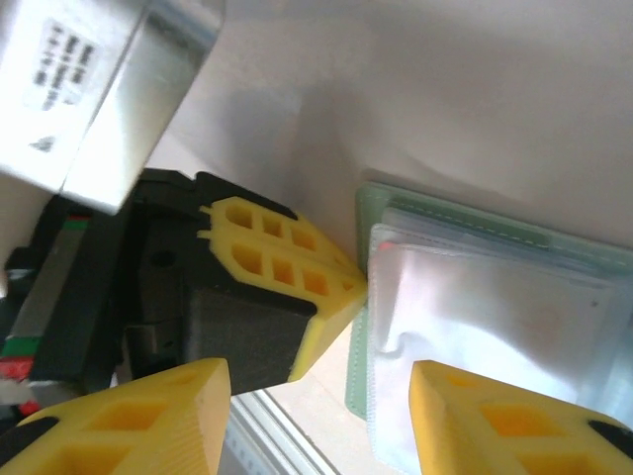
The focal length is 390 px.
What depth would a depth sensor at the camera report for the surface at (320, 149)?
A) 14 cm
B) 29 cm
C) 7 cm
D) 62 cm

A

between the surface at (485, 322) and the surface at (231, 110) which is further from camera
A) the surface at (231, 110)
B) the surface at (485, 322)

A

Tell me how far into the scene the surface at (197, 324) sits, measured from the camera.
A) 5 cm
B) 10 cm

B

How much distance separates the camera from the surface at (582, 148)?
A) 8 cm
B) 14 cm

A

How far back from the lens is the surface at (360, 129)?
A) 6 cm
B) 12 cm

B

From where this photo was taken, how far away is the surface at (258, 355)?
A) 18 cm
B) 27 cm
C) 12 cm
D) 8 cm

C

